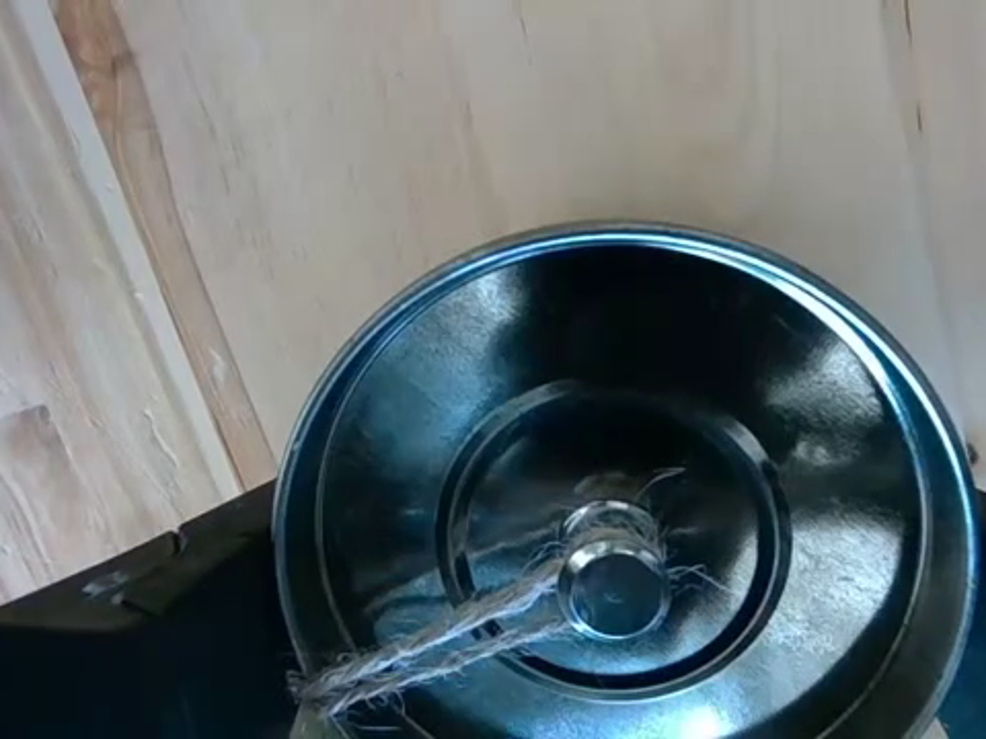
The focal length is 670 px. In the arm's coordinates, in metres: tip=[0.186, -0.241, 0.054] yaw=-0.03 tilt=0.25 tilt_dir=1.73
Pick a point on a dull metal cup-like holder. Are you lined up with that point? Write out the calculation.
Dull metal cup-like holder: pixel (623, 512)
Spot straight below the gripper: (604, 493)
Gap right in the picture ≈ 0.001 m
Gap up in the picture ≈ 0.006 m, ignoring height (the point only appears below the landing spot because of the viewpoint)
Picture right, in the arm's axes = (cos(yaw), sin(yaw)) = (cos(-0.03), sin(-0.03)) = (1.000, -0.030)
Picture up, in the arm's axes = (-sin(yaw), cos(yaw)) = (0.030, 1.000)
Move = gap right × picture right + gap up × picture up = 0.001 × (1.000, -0.030) + 0.006 × (0.030, 1.000) = (0.001, 0.006) m
Goal = tip + move = (0.186, -0.241) + (0.001, 0.006) = (0.187, -0.235) m
Distance to move = √(0.001² + 0.006²) = 0.006 m
Lined up (within 0.02 m)? 0.006 < 0.02, so yes
